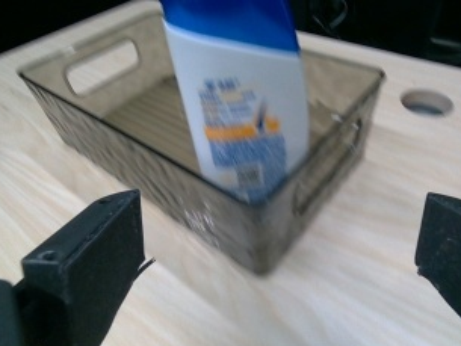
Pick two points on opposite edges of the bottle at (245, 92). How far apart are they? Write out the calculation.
Physical size ≈ 5.7 cm
Edge pixels: (184, 108), (302, 79)
Apparent size = √((302 - 184)² + (108 - 79)²) = 122 px
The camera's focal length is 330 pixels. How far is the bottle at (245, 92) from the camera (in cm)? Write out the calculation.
Distance from the camera = focal length × physical size / apparent size = 330 × 5.7 / 122 = 15.4 cm
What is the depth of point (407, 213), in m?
0.241
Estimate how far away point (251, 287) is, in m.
0.213
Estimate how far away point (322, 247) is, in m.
0.228
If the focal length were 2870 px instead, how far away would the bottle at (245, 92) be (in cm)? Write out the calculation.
Distance from the camera = focal length × physical size / apparent size = 2870 × 5.7 / 122 = 134.1 cm
